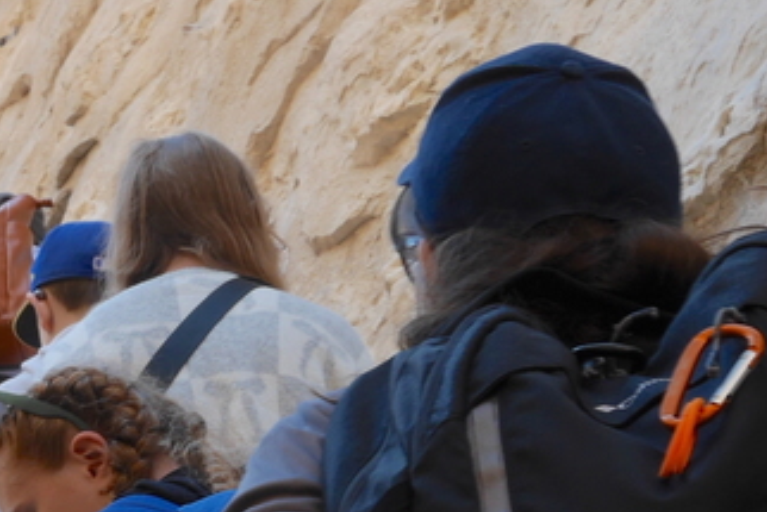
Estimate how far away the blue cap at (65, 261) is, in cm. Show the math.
Edge pixels: (34, 256), (105, 256)
Physical size ≈ 11.9 cm
Apparent size = 105 - 34 = 71 px
Focal length ≈ 2820 px
Distance from the camera = focal length * physical size / apparent size = 2820 * 11.9 / 71 = 472.6 cm
